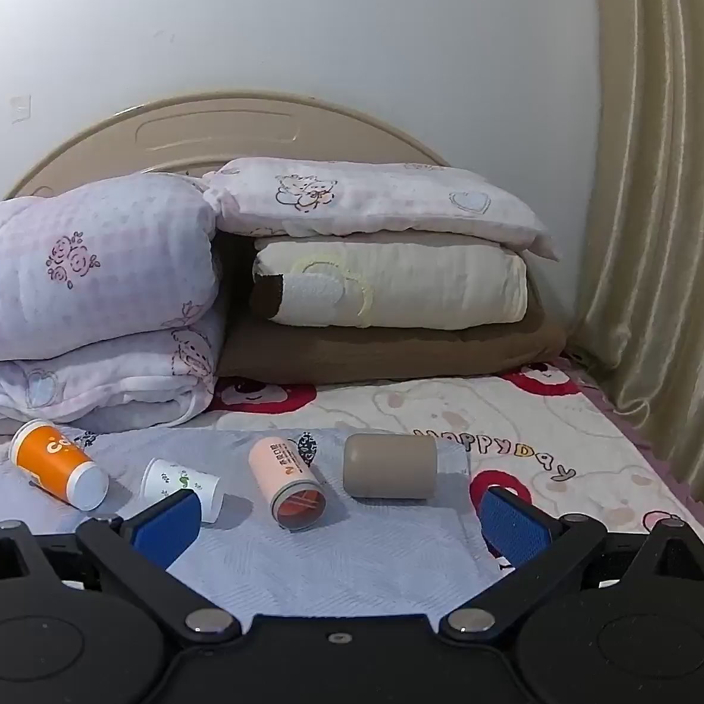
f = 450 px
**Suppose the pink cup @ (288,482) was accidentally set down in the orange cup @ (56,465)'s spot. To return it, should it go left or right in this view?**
right

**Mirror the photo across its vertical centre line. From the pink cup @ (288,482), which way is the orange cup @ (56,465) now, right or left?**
right

